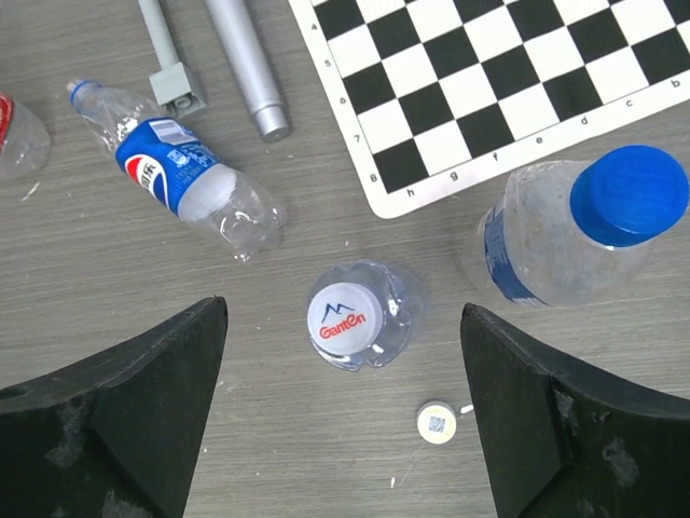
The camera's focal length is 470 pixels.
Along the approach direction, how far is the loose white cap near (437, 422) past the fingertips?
4.8 centimetres.
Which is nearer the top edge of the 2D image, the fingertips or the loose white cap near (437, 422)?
The fingertips.
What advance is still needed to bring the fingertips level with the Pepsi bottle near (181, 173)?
19.6 centimetres.
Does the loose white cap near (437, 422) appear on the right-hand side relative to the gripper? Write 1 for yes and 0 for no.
1
